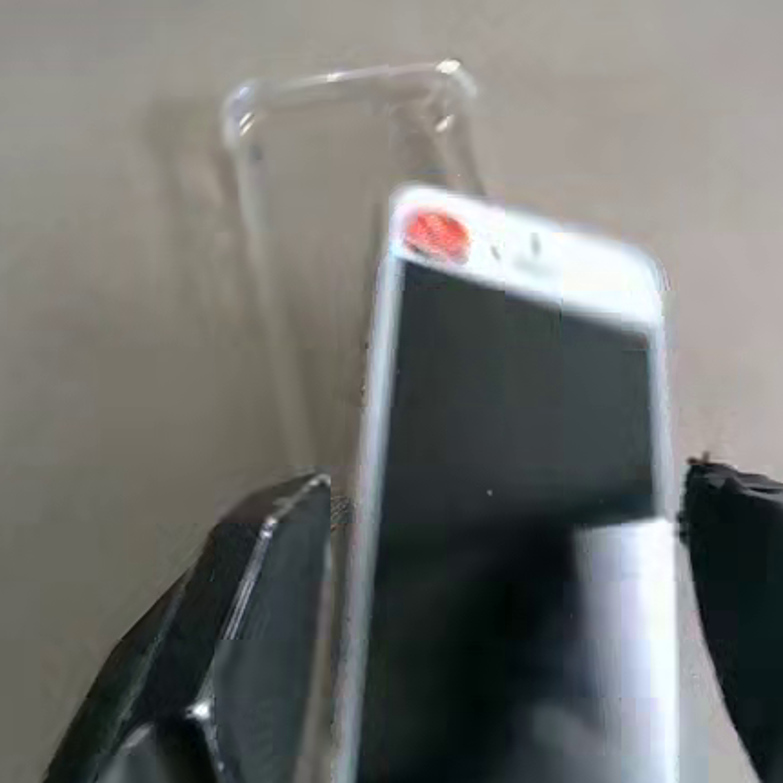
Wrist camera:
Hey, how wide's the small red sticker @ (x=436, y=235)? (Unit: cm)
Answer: 1.1cm
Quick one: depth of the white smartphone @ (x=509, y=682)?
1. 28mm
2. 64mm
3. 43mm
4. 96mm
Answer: 4.
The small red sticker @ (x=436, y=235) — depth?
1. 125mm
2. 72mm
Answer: 1.
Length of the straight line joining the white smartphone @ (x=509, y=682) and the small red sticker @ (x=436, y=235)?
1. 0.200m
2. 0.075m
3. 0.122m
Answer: 2.
